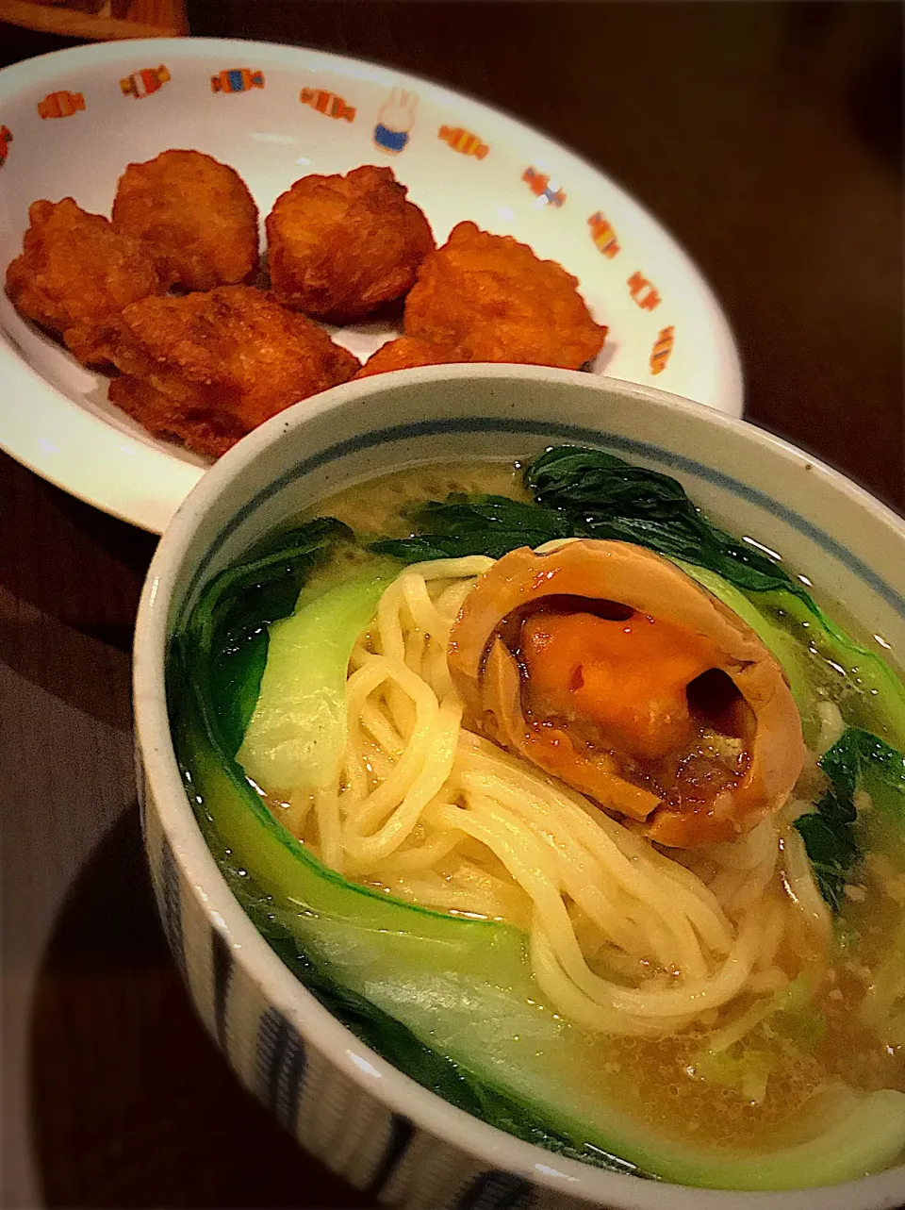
The fried chicken nugget located at (x=219, y=363) is approximately 33 mm in width.
The physical length of the fried chicken nugget located at (x=219, y=363) comes to roughly 51 mm.
The orange egg yolk measures 24 mm across.
Between the orange egg yolk and the fried chicken nugget located at (x=219, y=363), the greater distance from the camera belongs to the fried chicken nugget.
